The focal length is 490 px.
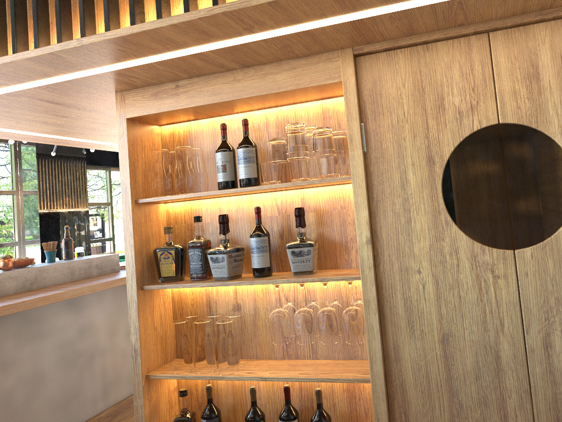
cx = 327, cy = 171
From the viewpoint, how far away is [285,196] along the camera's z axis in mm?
2178

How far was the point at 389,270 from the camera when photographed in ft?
5.94

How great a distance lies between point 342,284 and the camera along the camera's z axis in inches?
82.0

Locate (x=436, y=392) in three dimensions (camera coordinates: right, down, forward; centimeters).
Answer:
(39, 79, 174)

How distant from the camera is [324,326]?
1.89 metres

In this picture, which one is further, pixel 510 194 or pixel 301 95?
pixel 301 95

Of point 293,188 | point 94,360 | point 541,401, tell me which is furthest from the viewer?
point 94,360

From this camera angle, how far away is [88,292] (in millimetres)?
3301

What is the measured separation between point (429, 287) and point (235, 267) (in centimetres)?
82

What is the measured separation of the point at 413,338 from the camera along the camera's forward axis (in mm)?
1773

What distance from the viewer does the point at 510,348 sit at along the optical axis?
1674mm

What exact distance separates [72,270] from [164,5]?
2.85 m

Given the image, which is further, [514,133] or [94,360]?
[94,360]

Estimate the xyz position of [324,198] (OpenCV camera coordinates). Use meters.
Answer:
(-0.01, 0.11, 2.12)

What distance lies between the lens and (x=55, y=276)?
3.53m

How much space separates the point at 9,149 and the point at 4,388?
5897 millimetres

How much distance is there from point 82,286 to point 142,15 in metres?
2.39

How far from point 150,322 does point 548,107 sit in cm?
185

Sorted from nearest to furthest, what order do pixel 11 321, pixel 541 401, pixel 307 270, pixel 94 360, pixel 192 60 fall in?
pixel 541 401
pixel 192 60
pixel 307 270
pixel 11 321
pixel 94 360

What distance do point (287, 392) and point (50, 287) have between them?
2226 millimetres

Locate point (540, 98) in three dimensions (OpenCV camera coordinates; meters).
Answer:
(0.73, -0.25, 1.68)

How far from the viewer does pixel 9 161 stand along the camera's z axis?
7.79 m

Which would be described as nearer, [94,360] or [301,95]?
[301,95]
